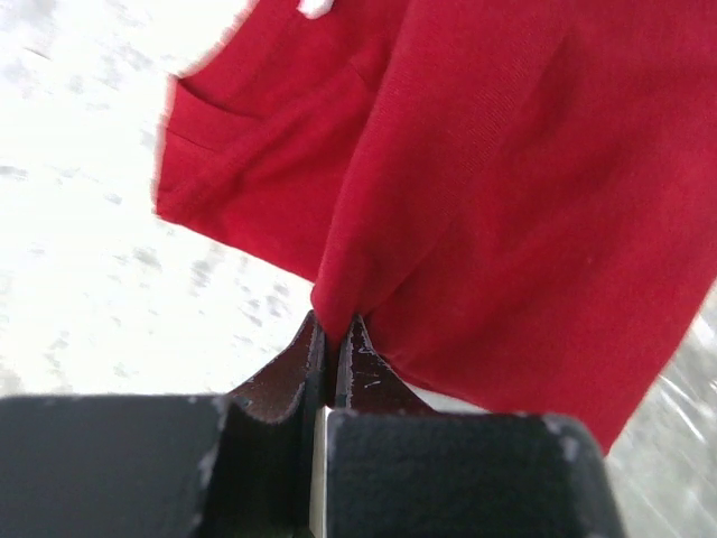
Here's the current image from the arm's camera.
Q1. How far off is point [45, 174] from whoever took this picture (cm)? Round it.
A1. 23

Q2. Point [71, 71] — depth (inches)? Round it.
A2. 9

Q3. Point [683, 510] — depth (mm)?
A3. 184

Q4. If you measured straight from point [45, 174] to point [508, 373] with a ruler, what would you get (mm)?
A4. 252

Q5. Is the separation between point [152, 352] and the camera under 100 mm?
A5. Nope

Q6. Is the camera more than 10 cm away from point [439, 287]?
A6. Yep

